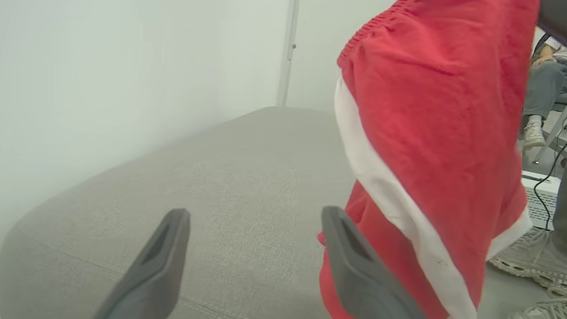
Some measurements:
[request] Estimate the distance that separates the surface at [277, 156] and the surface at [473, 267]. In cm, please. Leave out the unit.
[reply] 52.4
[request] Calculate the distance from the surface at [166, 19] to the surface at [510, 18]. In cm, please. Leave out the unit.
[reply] 79.5
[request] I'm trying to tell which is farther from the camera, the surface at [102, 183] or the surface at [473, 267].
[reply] surface at [102, 183]
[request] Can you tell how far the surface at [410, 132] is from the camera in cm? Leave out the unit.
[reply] 17.5
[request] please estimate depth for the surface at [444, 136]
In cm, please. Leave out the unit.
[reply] 17.3
